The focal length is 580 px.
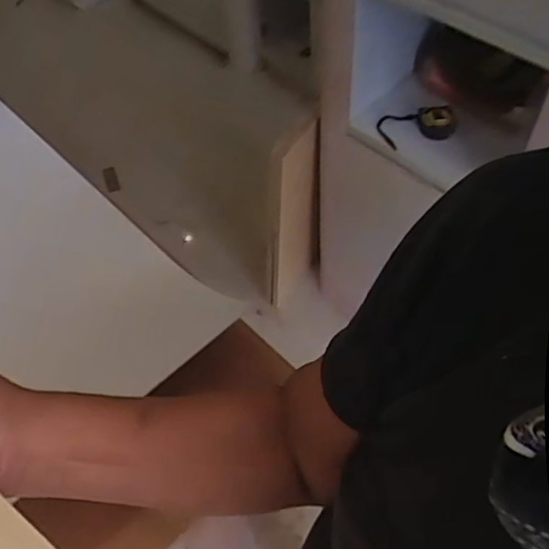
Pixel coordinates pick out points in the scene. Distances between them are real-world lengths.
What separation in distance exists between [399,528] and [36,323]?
0.921 meters

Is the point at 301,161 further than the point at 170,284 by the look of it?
Yes

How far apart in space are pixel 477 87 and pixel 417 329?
3.157 feet

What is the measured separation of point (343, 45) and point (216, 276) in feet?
3.825

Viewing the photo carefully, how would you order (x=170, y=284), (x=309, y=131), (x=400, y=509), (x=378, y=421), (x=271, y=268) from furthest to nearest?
(x=271, y=268), (x=309, y=131), (x=170, y=284), (x=378, y=421), (x=400, y=509)

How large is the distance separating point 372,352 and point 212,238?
1.856 metres

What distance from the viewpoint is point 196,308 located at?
1124 mm

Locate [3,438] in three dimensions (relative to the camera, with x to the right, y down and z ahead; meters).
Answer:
(-0.158, 0.096, 0.337)

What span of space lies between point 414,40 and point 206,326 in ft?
2.438

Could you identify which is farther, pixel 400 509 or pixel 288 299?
pixel 288 299

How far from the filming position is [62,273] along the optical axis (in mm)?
1005

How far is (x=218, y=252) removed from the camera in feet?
7.068

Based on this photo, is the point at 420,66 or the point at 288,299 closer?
the point at 420,66

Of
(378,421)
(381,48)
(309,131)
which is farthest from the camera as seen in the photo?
(309,131)

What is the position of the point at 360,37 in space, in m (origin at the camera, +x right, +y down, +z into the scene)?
(0.171, -0.469, 1.144)

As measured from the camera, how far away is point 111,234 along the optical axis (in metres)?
1.000

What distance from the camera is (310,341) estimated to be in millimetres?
1662

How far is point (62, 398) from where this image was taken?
1.235 ft

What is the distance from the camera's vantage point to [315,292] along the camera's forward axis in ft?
6.117

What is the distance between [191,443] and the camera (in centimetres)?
38.7

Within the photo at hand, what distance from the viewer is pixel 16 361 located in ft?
3.573

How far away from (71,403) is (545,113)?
760 mm

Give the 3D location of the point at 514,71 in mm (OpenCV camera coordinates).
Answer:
(455, -384, 1095)
